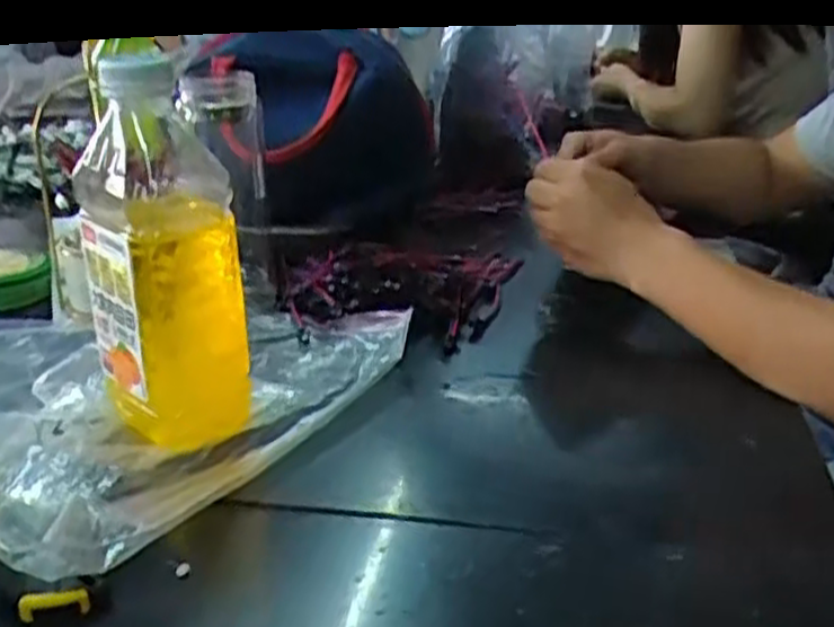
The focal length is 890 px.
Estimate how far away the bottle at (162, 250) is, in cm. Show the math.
Opposite edges: (129, 54), (187, 452)
Actual size ≈ 23.2 cm
Size in pixels = √((187 - 129)² + (452 - 54)²) = 402 px
Depth = focal length · actual size / size in pixels = 890 · 23.2 / 402 = 51.4 cm
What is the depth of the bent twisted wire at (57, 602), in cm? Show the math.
Opposite edges: (17, 610), (90, 598)
Actual size ≈ 3.4 cm
Size in pixels = √((90 - 17)² + (610 - 598)²) = 74 px
Depth = focal length · actual size / size in pixels = 890 · 3.4 / 74 = 40.9 cm
